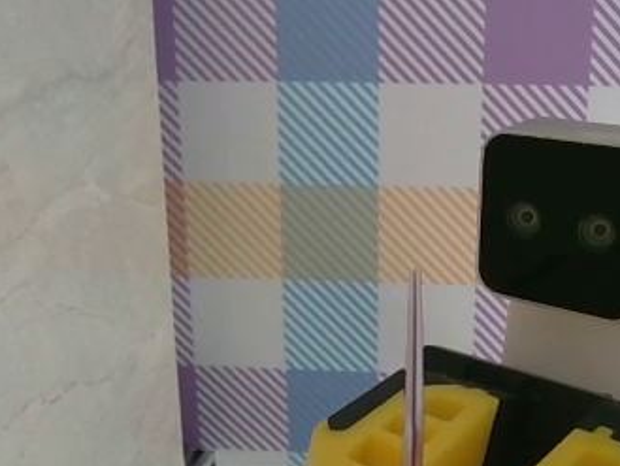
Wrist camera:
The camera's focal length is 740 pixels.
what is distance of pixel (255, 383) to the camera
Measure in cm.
72 cm
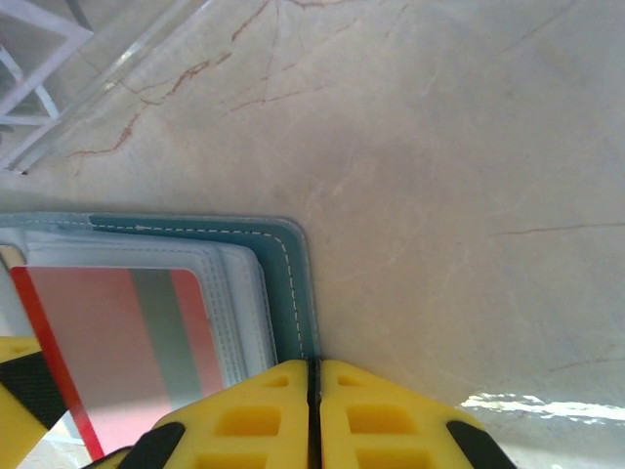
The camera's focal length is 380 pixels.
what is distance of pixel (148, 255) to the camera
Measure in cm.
9 cm
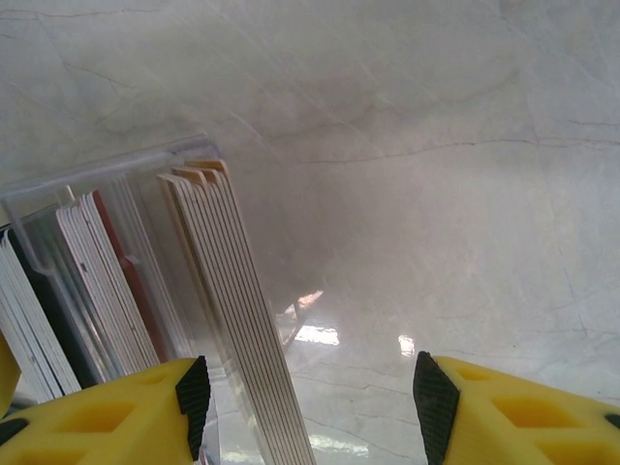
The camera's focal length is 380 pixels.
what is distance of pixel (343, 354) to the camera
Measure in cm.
17 cm
